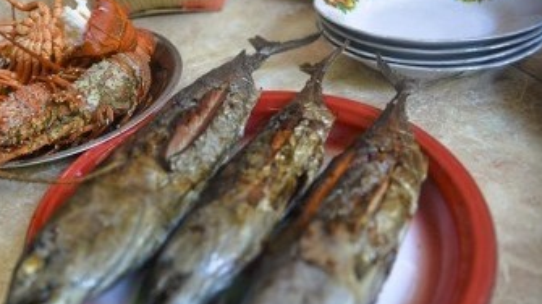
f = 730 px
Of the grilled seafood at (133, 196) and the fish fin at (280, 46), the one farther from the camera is the fish fin.
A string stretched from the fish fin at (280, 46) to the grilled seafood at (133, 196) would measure 0.284 m.
